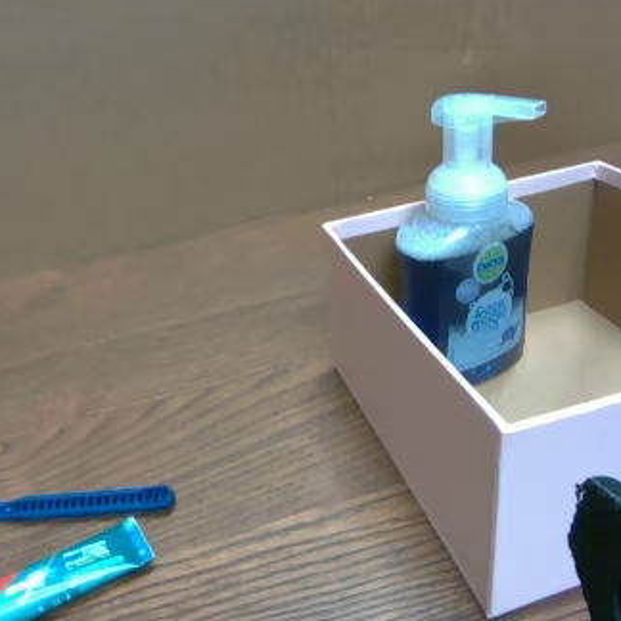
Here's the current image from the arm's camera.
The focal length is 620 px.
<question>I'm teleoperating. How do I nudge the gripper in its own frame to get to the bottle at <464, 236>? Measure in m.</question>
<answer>right by 0.098 metres, then down by 0.049 metres, then forward by 0.225 metres</answer>
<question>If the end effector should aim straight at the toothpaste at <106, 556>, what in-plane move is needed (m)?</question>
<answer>left by 0.077 metres, then down by 0.171 metres</answer>
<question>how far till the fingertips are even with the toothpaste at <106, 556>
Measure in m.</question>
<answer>0.130 metres</answer>
